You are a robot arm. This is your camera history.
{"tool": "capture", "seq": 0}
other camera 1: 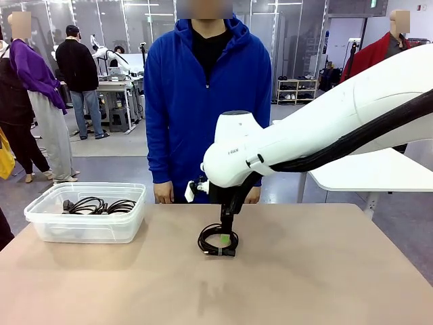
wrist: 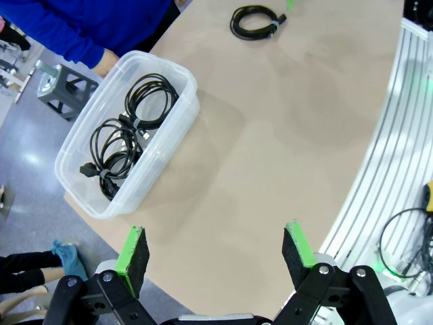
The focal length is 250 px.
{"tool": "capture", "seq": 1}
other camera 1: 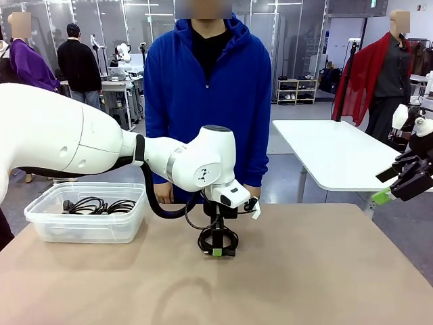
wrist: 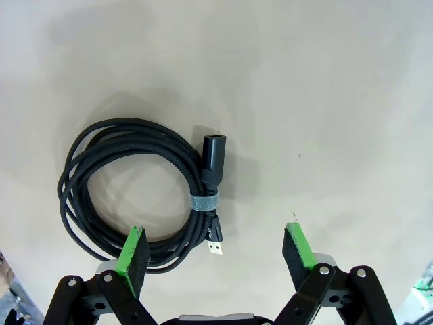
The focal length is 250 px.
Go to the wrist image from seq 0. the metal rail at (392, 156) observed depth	21.2in
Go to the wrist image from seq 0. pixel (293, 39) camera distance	20.6in
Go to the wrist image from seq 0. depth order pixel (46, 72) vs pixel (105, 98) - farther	Pixel (46, 72)
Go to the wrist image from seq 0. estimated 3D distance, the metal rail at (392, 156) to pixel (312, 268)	24.4in
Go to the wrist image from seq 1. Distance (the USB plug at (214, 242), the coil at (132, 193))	3.0in
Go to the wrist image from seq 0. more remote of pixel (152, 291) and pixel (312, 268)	Pixel (152, 291)
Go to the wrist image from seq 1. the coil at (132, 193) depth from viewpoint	7.3in
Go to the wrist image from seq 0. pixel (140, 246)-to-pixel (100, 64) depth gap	22.0in
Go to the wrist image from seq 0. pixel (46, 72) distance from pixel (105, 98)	55.7in
